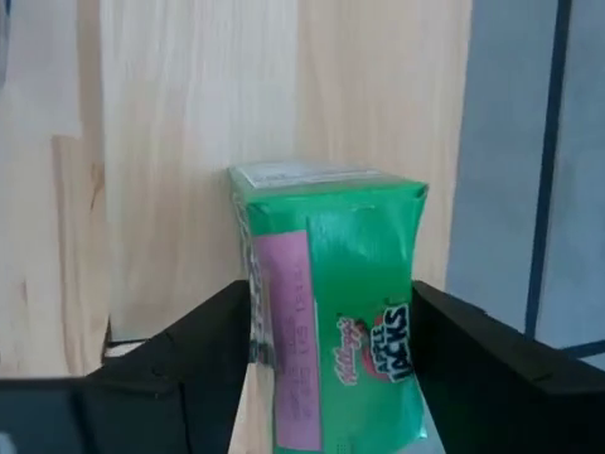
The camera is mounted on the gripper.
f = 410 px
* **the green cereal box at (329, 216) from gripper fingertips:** 32 millimeters
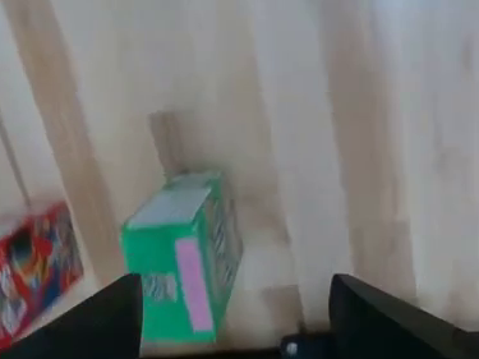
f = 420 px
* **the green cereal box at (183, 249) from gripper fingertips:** 106 millimeters
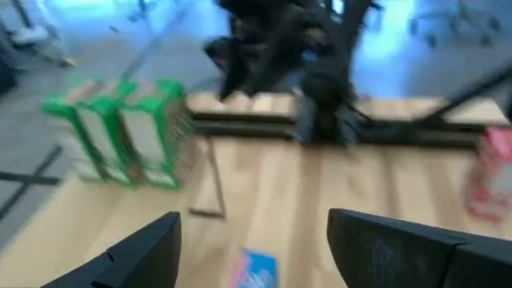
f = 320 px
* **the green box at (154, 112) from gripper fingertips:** 255 millimeters
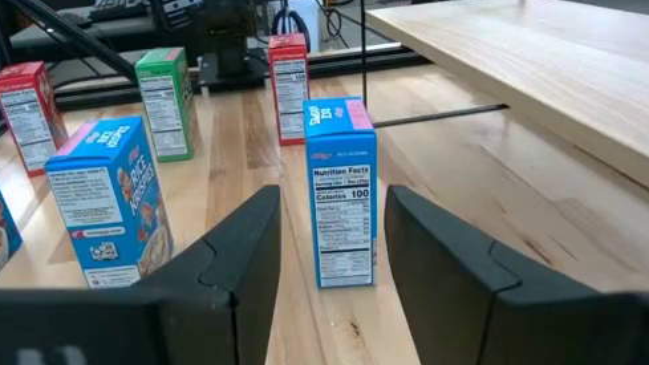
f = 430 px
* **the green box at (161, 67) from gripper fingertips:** 409 millimeters
